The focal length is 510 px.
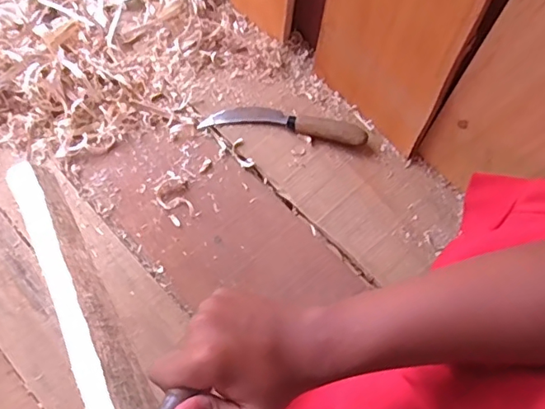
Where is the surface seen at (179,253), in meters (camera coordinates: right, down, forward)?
(-0.111, 0.058, 0.594)

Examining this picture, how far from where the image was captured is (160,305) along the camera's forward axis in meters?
0.56

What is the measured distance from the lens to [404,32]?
530mm

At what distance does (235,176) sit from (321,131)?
12.0cm

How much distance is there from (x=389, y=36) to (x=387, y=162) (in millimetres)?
158

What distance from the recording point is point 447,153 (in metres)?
0.61

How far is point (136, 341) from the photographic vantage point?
1.784 feet

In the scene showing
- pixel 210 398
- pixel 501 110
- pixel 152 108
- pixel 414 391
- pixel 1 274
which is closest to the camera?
pixel 210 398

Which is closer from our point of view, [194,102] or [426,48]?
[426,48]

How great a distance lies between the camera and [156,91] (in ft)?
2.21

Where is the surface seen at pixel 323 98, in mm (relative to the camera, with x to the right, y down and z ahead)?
(66, -138, 682)

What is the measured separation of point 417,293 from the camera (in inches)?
14.52

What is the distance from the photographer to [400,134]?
2.077 feet

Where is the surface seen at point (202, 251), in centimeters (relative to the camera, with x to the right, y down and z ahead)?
(-8.4, 5.6, 59.8)

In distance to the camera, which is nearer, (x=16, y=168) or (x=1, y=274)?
(x=16, y=168)

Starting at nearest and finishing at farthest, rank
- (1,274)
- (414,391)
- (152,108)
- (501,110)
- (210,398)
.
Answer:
(210,398), (414,391), (501,110), (1,274), (152,108)

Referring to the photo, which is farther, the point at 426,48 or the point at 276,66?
the point at 276,66

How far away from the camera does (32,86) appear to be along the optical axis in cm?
62.8

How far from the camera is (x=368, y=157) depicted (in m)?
0.65

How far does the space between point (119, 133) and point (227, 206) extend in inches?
6.77

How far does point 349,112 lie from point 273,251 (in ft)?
0.69

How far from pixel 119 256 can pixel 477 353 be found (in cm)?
39.1

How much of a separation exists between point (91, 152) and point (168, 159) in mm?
99
